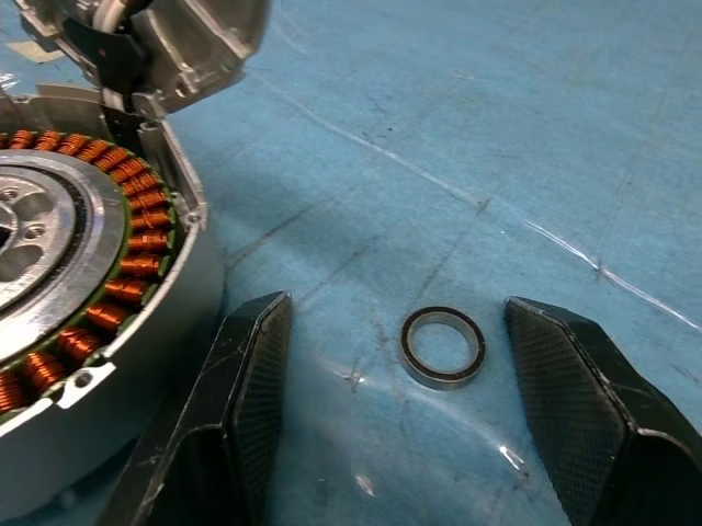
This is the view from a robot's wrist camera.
Query: Of the spot at pixel column 478, row 209 and the spot at pixel column 595, row 458, which has the smaller depth? Format: JSON
Result: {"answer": "spot at pixel column 595, row 458"}
Query: Find the difference in distance from the camera, the spot at pixel column 637, row 267 versus the spot at pixel column 517, row 419. I need it in inches. Format: JSON
Result: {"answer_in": 1.0}
Query: What's the z-distance of the spot at pixel column 287, row 457 from the camera, in inches? Format: JSON
Result: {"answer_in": 3.5}
Query: Does the spot at pixel column 400, row 101 sit beyond the 12 in mark from the camera? Format: JSON
Result: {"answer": false}
Query: What's the as-the-crow-flies distance from the spot at pixel column 595, row 458 to the spot at pixel column 517, row 419, in inches? Format: JSON
Result: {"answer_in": 1.1}
